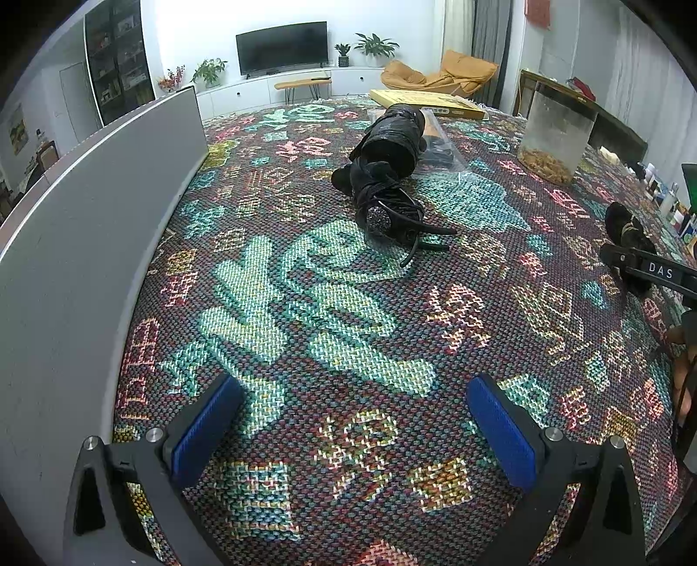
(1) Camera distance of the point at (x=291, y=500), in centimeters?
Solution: It's roughly 8.2 centimeters from the lens.
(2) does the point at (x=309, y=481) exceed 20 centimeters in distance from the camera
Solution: Nope.
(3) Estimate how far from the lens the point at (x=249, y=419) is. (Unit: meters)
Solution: 0.102 meters from the camera.
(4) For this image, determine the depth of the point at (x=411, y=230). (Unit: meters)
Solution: 0.156 meters from the camera.
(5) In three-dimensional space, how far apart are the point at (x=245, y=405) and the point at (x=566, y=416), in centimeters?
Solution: That's roughly 16.1 centimeters.
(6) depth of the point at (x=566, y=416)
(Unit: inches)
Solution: Looks like 3.8 inches.
